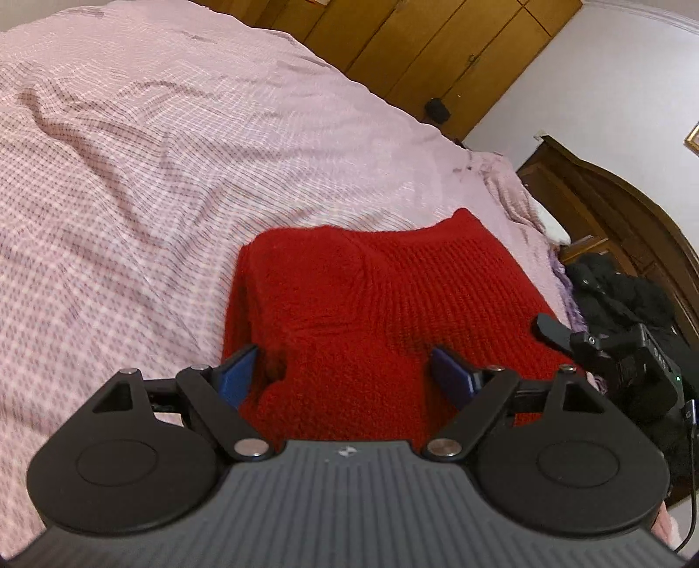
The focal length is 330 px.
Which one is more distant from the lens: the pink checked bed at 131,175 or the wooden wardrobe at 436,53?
the wooden wardrobe
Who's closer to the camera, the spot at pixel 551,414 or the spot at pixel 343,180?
the spot at pixel 551,414
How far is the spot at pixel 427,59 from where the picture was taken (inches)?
88.0 inches
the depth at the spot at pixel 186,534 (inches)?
1.4 inches
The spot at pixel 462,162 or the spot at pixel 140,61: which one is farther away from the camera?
the spot at pixel 462,162
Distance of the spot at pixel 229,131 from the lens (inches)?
15.4 inches
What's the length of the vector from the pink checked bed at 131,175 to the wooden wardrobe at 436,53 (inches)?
109.3 inches
